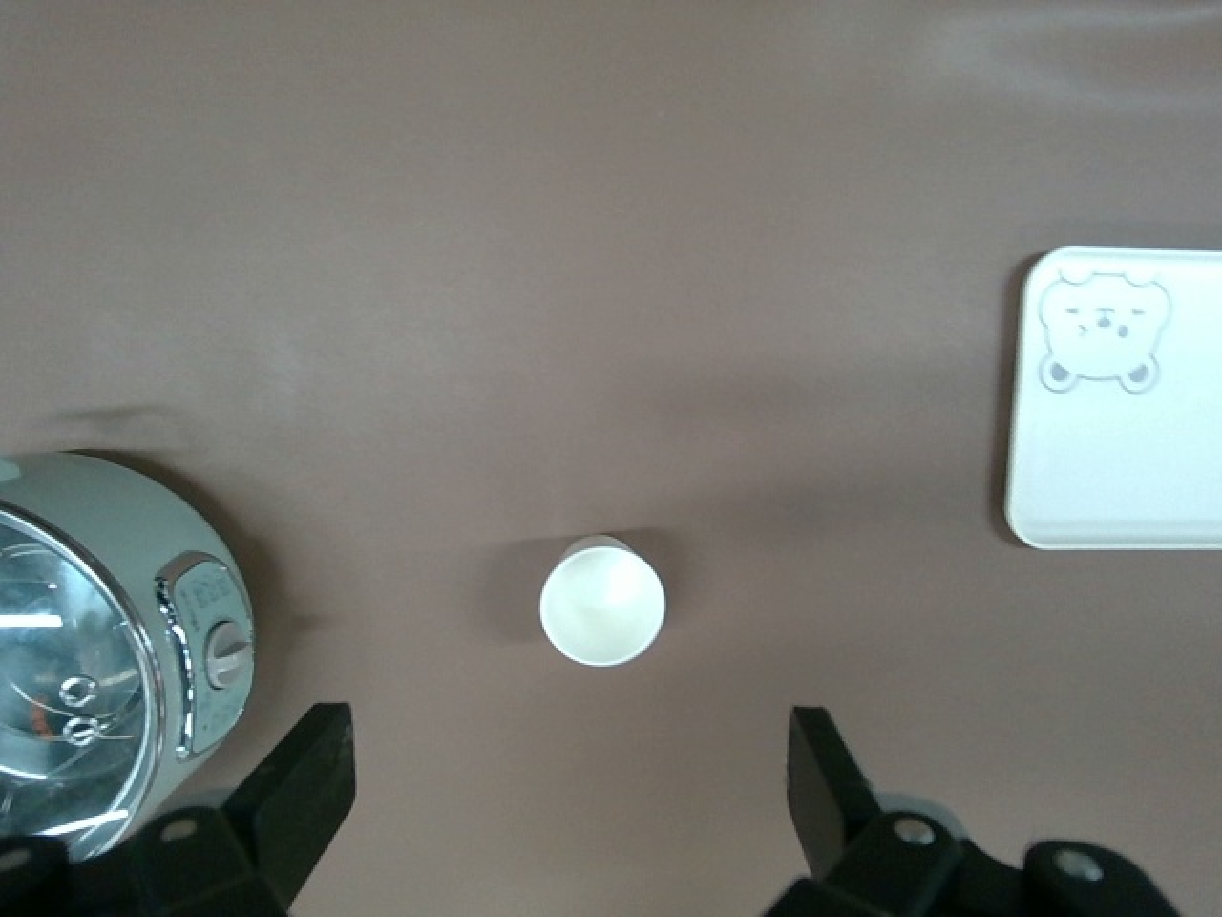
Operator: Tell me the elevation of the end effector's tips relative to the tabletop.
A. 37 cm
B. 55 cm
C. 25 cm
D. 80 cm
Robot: A.
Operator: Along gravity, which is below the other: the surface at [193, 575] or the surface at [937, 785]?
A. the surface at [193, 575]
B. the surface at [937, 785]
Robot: B.
